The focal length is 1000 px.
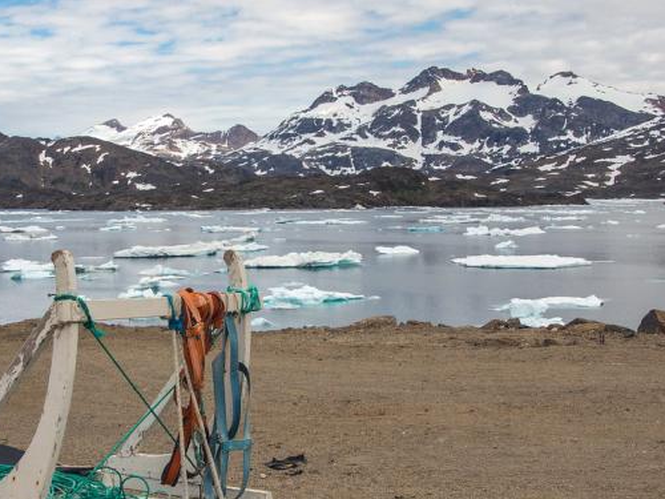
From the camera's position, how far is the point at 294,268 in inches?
1725

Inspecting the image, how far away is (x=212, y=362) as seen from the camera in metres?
5.29

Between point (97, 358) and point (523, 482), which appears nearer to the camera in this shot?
point (523, 482)

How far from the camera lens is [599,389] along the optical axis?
467 inches

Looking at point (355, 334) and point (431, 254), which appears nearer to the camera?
point (355, 334)

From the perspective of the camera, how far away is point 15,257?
5336cm

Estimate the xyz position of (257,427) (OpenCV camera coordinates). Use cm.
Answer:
(-75, 178, 995)

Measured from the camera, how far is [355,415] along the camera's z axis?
10.5 m

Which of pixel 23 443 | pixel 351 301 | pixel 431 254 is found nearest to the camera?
pixel 23 443

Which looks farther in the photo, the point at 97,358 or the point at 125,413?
the point at 97,358

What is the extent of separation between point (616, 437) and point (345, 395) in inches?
134

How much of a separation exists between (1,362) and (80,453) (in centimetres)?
625

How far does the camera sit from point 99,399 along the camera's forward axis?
11.4 meters

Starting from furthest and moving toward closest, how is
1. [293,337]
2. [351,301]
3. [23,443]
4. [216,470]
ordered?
[351,301], [293,337], [23,443], [216,470]

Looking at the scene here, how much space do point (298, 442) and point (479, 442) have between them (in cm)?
162

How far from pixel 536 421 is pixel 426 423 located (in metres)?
1.12

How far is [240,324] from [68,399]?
1249 millimetres

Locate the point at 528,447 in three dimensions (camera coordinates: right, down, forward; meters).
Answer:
(1.67, 1.71, 8.92)

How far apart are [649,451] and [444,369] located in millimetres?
5454

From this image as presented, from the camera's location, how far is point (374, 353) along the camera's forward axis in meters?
15.6

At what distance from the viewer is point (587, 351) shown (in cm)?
1517

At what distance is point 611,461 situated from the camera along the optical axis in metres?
8.25

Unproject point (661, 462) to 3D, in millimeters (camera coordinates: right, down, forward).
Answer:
(2535, 1655, 8164)
